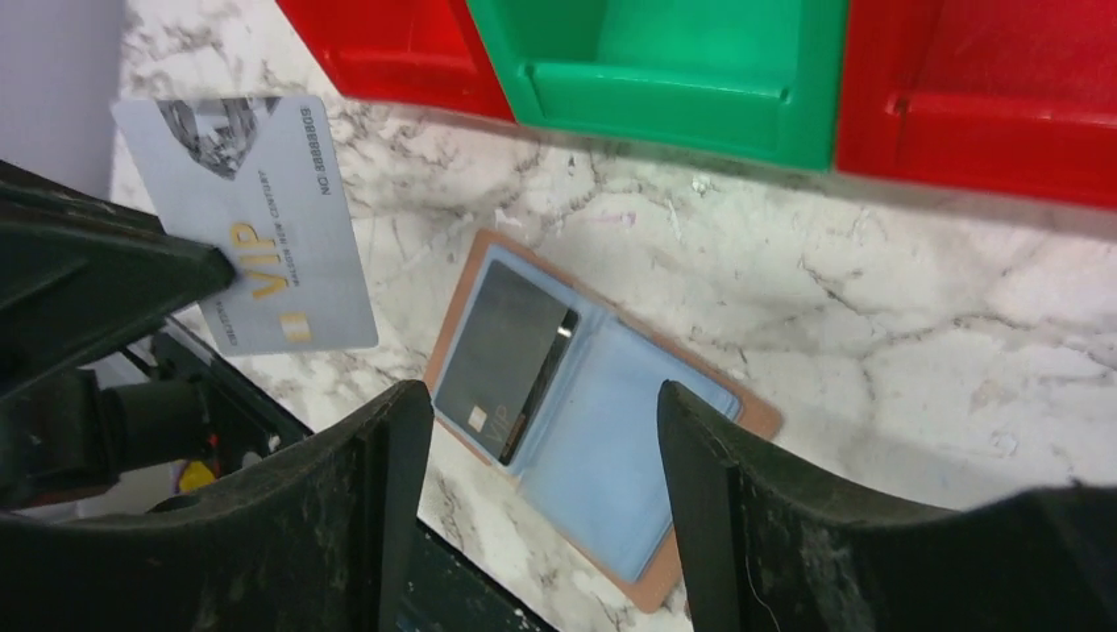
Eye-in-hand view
From the camera's viewpoint, should the dark card near (507, 345) be moved left or right to close the sideways gap to the silver card near (250, 224)?
Left.
If a robot asked for the item further right, in the camera's view, chose wrongly, which did it take, the silver card near (250, 224) or the dark card near (507, 345)?
The silver card.
